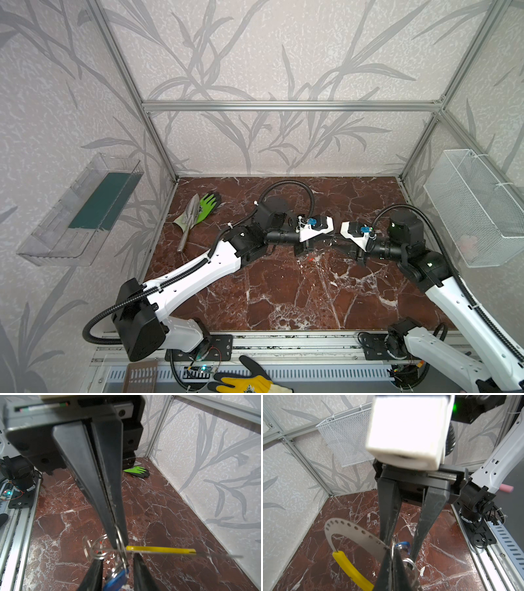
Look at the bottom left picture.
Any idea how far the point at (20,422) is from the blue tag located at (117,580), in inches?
roughly 4.1 in
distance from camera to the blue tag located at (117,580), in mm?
roughly 65 mm
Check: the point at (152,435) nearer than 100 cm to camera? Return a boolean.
true
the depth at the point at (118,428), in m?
roughly 0.074 m
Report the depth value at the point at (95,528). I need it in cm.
roughly 39.2 cm
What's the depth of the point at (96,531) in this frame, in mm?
roughly 386 mm
